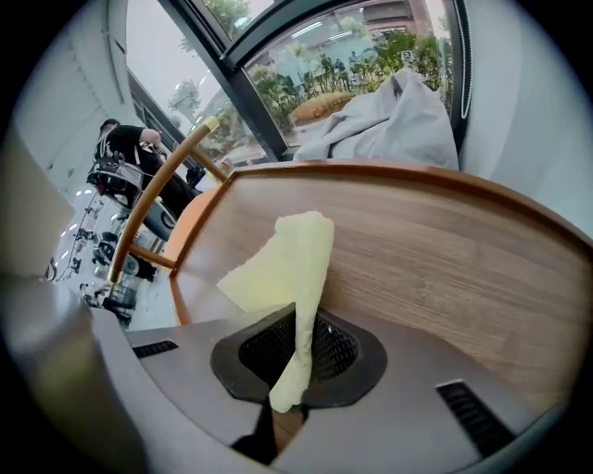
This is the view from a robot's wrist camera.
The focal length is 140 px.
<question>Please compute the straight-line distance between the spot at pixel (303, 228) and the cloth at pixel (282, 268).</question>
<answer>4.4cm</answer>
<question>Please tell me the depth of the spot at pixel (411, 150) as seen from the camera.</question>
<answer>19.7cm</answer>
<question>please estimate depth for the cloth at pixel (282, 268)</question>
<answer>11.7cm</answer>
